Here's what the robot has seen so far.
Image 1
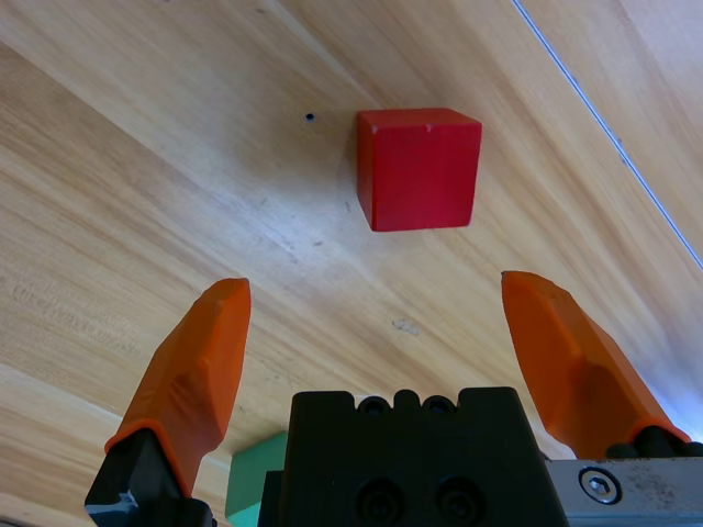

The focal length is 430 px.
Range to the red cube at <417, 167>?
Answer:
156 mm.
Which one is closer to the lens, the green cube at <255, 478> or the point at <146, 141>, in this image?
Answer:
The point at <146, 141>.
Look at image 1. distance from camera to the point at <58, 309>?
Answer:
207 mm.
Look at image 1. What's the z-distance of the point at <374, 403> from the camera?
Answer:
83 mm.
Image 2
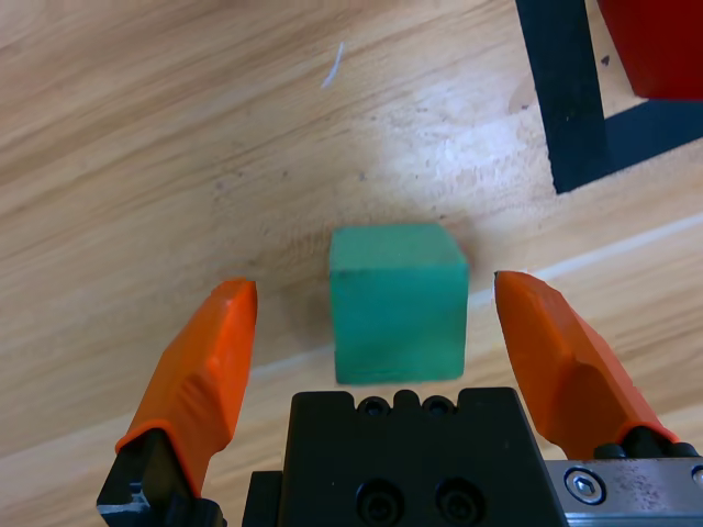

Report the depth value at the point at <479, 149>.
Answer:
149 mm.
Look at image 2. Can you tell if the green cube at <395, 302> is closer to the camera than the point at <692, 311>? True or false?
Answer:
True.
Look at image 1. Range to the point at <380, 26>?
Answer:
170 mm.
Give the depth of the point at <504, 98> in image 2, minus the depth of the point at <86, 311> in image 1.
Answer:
-67 mm.
